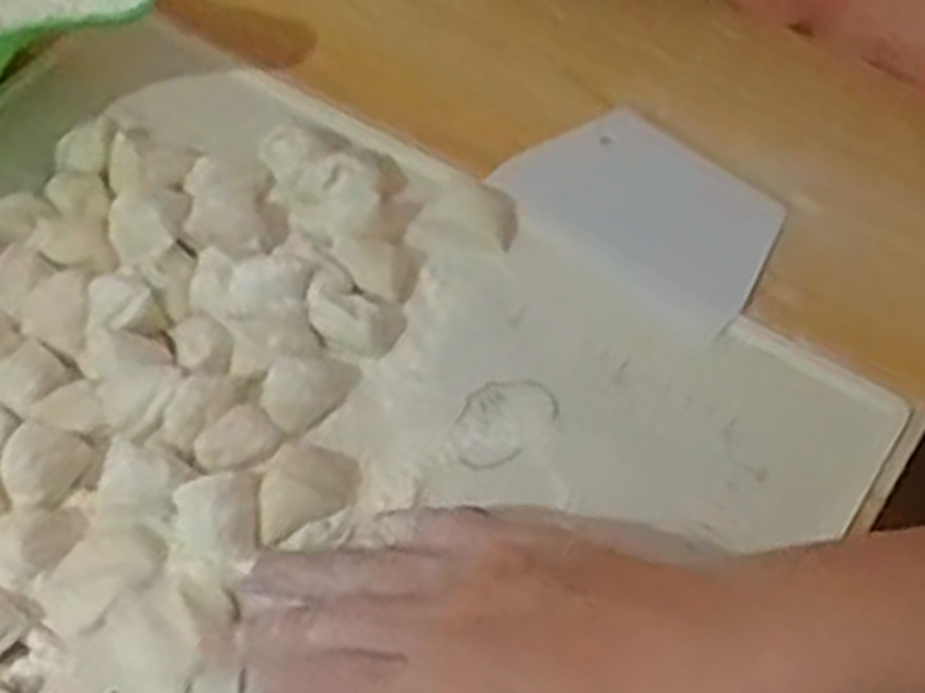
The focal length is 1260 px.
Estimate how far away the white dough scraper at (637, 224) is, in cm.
53.7
